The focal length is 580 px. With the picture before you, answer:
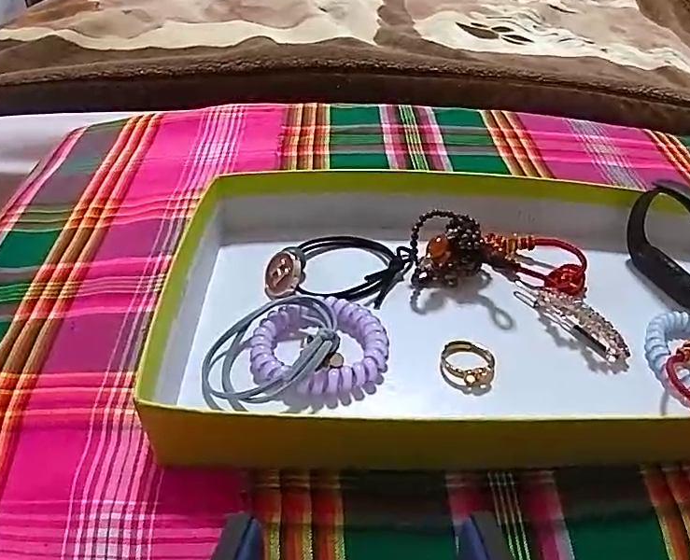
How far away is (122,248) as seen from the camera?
0.290 m

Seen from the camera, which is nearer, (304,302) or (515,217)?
(304,302)

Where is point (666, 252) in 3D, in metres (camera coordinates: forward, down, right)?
(0.292, -0.022, 0.182)

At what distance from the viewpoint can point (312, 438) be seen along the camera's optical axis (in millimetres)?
173

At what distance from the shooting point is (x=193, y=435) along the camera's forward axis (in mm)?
174

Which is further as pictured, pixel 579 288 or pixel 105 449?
pixel 579 288

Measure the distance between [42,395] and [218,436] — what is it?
94 mm

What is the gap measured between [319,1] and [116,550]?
1009mm

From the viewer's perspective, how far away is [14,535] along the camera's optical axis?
16.2cm

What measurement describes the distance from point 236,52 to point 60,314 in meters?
0.403

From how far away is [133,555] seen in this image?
16.1 cm

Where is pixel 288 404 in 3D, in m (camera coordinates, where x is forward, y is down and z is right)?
(0.208, 0.046, -0.021)

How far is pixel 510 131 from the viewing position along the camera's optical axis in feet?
1.315

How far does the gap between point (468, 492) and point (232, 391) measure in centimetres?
9.4

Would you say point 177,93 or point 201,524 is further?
point 177,93

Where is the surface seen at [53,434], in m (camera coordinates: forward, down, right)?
(0.197, 0.056, -0.114)

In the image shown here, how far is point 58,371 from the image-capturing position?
0.222 meters

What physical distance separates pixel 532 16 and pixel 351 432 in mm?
1101

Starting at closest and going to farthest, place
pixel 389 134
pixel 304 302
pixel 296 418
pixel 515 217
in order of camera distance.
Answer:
pixel 296 418, pixel 304 302, pixel 515 217, pixel 389 134

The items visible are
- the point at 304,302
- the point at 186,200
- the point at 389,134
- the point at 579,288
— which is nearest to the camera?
the point at 304,302

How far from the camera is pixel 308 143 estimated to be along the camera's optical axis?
37.8 centimetres

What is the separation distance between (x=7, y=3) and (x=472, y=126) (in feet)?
7.461

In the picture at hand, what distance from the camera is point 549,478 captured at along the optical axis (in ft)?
0.608
